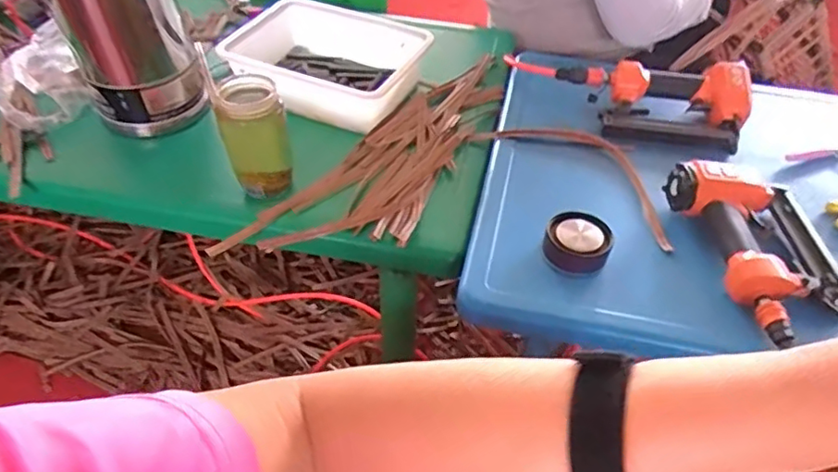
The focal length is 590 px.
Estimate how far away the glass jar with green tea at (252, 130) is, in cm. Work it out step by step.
Endpoints: (239, 76), (272, 198)
True size: about 15.0 cm
Size in the image = sqrt((272 - 239)^2 + (198 - 76)^2) = 126 px
Distance from the camera = focal length * true size / size in the image = 590 * 15.0 / 126 = 70.2 cm
